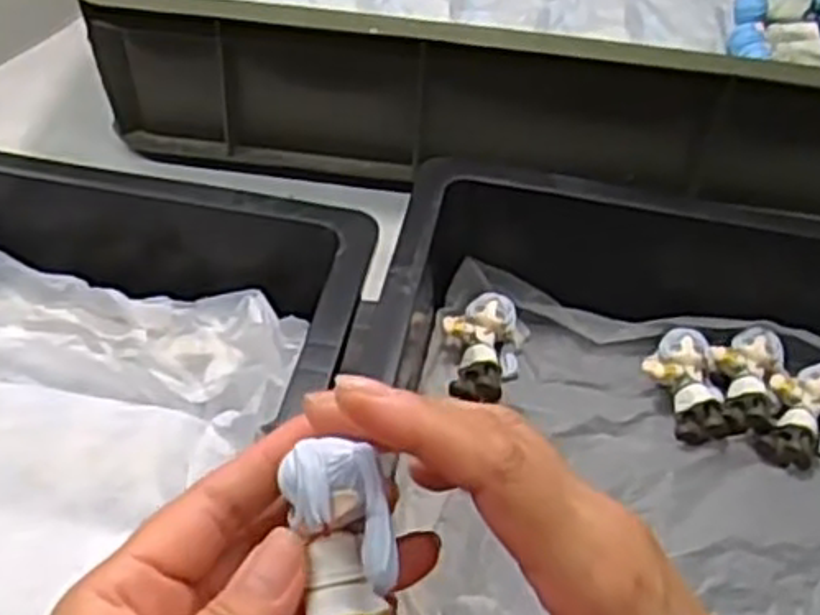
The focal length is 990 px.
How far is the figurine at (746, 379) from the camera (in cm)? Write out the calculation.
Edges: (749, 327), (749, 432)
True span ≈ 5.5 cm
Apparent span = 432 - 327 = 105 px
Distance from the camera = focal length × true span / apparent span = 990 × 5.5 / 105 = 51.9 cm
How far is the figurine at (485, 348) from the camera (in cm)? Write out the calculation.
Edges: (482, 292), (482, 403)
True span ≈ 5.8 cm
Apparent span = 403 - 292 = 111 px
Distance from the camera = focal length × true span / apparent span = 990 × 5.8 / 111 = 51.7 cm
